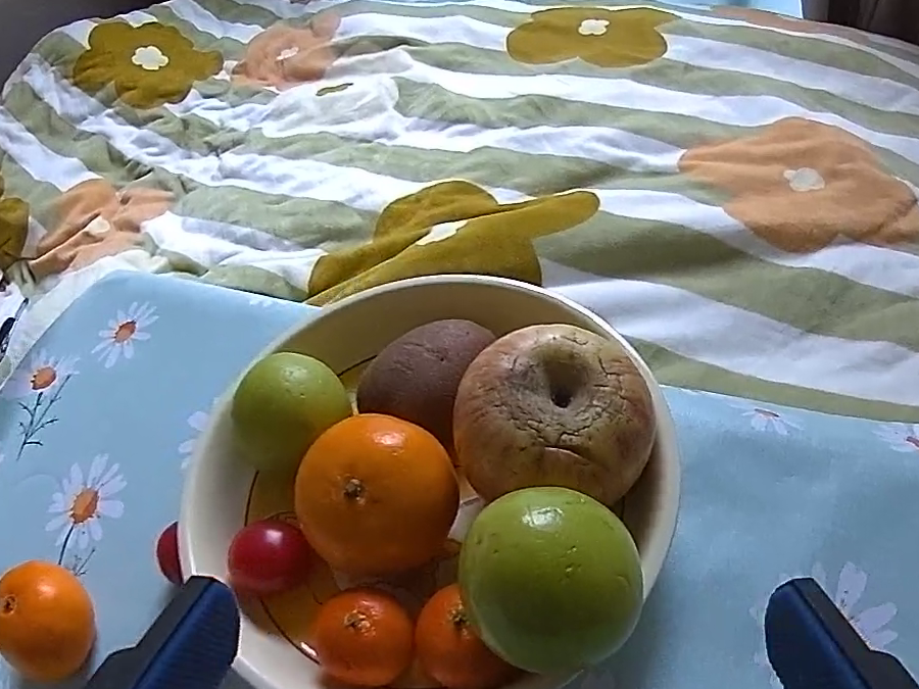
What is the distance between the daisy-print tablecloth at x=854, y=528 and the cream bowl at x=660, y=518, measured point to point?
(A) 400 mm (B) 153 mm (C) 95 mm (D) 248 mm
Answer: C
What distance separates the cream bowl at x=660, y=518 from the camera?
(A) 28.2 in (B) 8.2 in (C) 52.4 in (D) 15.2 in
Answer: B
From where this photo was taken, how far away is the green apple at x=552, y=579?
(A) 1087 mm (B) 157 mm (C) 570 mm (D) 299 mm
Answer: B
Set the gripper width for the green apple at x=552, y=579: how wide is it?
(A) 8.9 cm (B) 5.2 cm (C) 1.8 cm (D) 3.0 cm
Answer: B
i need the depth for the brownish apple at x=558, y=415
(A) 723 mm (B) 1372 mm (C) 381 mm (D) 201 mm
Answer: D
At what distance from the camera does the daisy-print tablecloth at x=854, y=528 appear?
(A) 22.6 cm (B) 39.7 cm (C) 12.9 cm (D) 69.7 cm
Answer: A
